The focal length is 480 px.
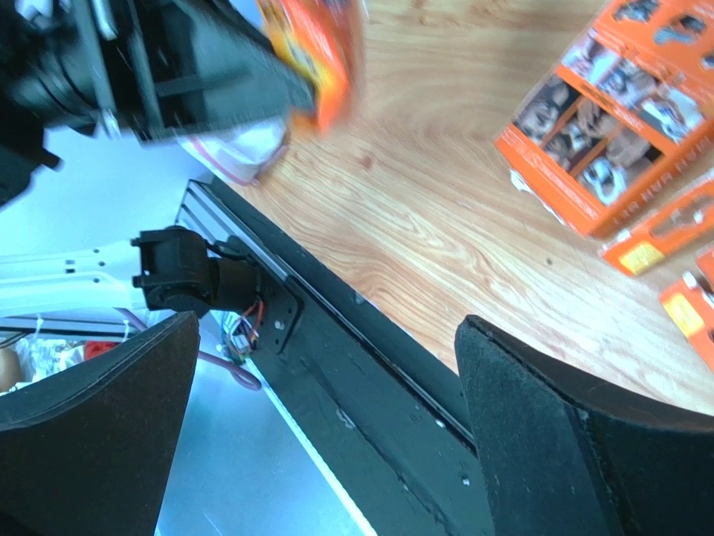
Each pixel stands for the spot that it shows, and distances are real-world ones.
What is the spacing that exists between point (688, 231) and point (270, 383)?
42.3 centimetres

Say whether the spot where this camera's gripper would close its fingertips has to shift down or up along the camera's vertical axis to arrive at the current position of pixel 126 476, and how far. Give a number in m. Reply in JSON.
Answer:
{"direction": "down", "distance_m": 0.027}

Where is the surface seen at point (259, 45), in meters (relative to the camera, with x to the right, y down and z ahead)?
(-0.044, -0.100, 0.211)

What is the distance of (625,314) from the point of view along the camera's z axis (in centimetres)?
29.9

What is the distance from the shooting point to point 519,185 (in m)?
0.352

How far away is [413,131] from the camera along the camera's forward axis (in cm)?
44.7

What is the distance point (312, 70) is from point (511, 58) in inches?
9.35

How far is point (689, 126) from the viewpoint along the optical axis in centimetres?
26.7

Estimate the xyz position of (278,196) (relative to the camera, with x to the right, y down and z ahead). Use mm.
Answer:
(-99, -89, 597)

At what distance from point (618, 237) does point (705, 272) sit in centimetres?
5.9

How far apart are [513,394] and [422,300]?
12.17 inches

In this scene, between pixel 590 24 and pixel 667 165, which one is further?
pixel 590 24

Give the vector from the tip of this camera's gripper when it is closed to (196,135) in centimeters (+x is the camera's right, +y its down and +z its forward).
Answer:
(-6.8, -8.1, 7.9)

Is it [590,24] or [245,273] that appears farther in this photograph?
[245,273]

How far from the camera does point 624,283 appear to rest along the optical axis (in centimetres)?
30.2

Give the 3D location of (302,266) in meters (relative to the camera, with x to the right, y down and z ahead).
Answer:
(-0.065, -0.002, 0.560)

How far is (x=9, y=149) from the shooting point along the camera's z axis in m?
0.271

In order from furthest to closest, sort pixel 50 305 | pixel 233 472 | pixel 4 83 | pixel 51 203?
pixel 51 203, pixel 233 472, pixel 50 305, pixel 4 83

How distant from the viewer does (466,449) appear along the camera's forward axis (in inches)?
14.27

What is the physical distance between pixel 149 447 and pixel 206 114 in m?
0.171

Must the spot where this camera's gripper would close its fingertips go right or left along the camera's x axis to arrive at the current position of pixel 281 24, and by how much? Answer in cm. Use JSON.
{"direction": "left", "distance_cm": 2.2}

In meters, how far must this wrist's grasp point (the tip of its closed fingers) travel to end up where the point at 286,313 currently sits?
0.397

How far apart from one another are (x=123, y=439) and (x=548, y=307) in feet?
0.976

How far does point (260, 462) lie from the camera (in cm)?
54.1

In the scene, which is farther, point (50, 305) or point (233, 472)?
point (233, 472)

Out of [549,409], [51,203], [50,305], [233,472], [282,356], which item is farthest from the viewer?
[51,203]

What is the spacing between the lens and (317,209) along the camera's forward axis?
1.760ft
